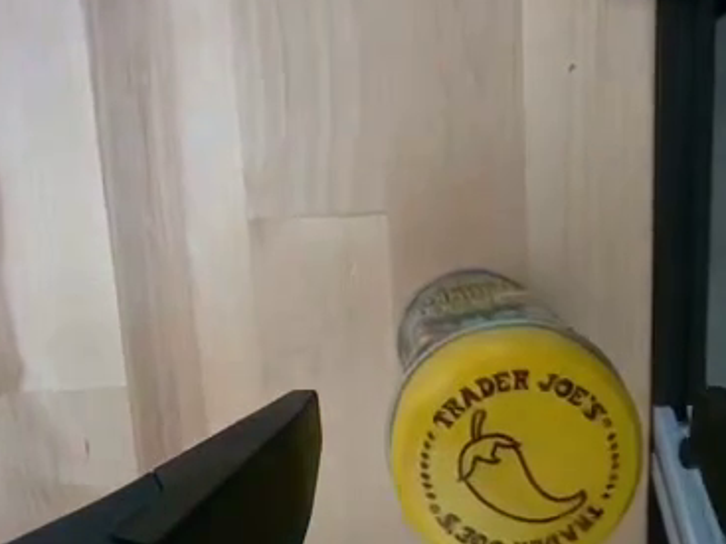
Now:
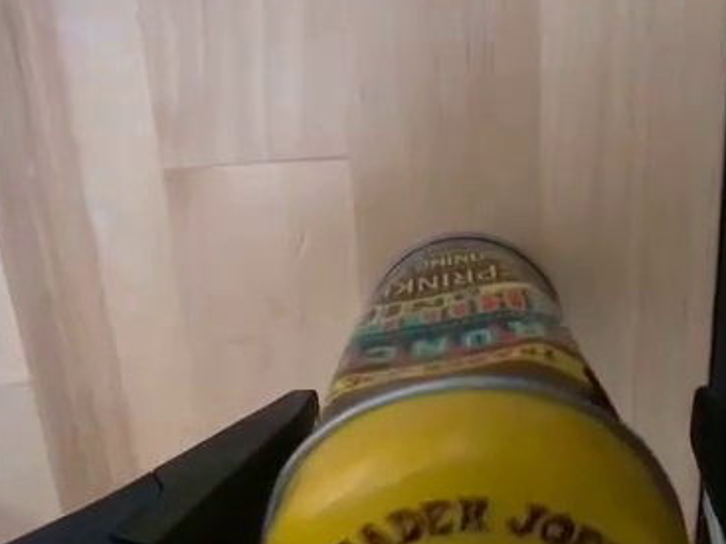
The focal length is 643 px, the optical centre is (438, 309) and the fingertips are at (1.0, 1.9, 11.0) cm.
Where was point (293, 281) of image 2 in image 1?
[342, 302]
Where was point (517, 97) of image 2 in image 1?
[508, 173]
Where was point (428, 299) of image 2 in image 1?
[459, 302]
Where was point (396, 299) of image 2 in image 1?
[437, 304]
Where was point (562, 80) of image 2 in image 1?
[540, 159]
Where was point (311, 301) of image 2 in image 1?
[354, 318]
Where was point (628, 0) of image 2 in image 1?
[582, 105]
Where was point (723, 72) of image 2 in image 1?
[649, 155]
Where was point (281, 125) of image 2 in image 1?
[339, 190]
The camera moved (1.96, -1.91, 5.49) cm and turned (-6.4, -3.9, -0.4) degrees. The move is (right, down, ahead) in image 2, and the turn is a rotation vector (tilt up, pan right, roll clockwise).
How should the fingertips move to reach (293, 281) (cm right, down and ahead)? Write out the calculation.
Same point in image 1: (342, 302)
Lens distortion: small
Without the rotation = (342, 302) rotated by (6.4, 3.9, 0.4) degrees = (386, 230)
Parallax in x = 386 - 293 = 93 px
Pixels from centre = 386 - 438 = -52 px
Depth = (focal length * move right - pixels from centre * move ahead) / parallax = (643 * 1.96 - (-52) * 5.49) / 93 = (1260.28 - (-285.48)) / 93 = 1545.76 / 93 = 16.6 cm
Right of the camera = (x - centre x) * depth / focal length = (293 - 438) * 16.6 / 643 = -3.7 cm
Down from the camera = (y - centre y) * depth / focal length = (281 - 309) * 16.6 / 643 = -0.7 cm
From the fingertips = (right, down, depth) - fingertips = (-3.7, -0.7, 16.6) - (1.0, 1.9, 11.0) = (-4.7, -2.6, 5.6) cm
Would closing now pinch that exact spot? no
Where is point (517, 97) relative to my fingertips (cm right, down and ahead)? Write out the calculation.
Same point in image 1: (508, 173)
Lens distortion: small
Without the rotation = (508, 173) rotated by (6.4, 3.9, 0.4) degrees = (557, 95)
Parallax in x = 557 - 517 = 40 px
Pixels from centre = 557 - 438 = 119 px
Depth = (focal length * move right - pixels from centre * move ahead) / parallax = (643 * 1.96 - 119 * 5.49) / 40 = (1260.28 - 653.31) / 40 = 606.97 / 40 = 15.2 cm
Right of the camera = (x - centre x) * depth / focal length = (517 - 438) * 15.2 / 643 = 1.9 cm
Down from the camera = (y - centre y) * depth / focal length = (97 - 309) * 15.2 / 643 = -5.0 cm
From the fingertips = (right, down, depth) - fingertips = (1.9, -5.0, 15.2) - (1.0, 1.9, 11.0) = (0.9, -6.9, 4.2) cm
Would closing now pinch that exact spot? no
